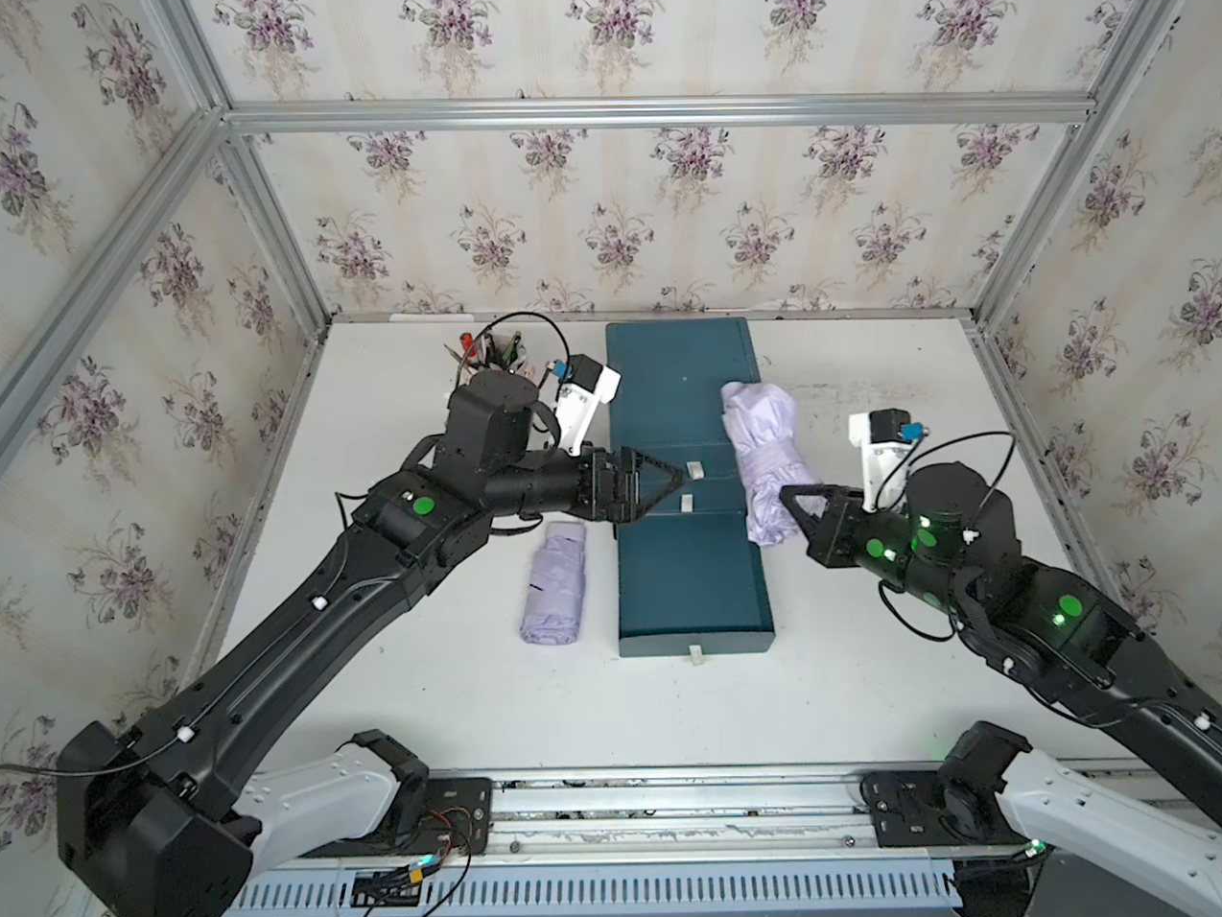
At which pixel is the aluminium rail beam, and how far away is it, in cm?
(749, 816), 76.1 cm
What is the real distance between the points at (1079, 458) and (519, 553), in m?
0.843
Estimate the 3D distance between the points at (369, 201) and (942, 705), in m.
1.052
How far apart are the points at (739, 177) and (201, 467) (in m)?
0.873
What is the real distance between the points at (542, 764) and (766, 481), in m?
0.410
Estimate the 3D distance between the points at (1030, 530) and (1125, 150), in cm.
53.8
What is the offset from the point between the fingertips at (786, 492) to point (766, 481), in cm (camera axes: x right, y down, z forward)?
-1.9, -1.2, 0.1
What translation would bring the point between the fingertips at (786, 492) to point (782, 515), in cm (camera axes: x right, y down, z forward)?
-0.8, 1.9, -2.1
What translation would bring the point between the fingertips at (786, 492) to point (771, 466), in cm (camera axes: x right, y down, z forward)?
-1.5, -2.6, 0.0
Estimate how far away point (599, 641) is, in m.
0.870
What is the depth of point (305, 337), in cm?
124.0
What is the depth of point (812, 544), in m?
0.622
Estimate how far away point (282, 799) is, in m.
0.514
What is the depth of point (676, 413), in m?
0.819
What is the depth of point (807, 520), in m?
0.674
